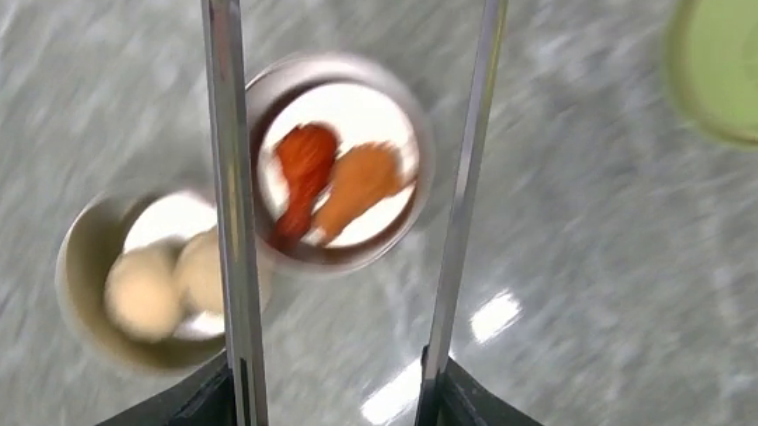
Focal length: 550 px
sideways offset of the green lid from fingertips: Right by 8.4 inches
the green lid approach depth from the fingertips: 8.5 inches
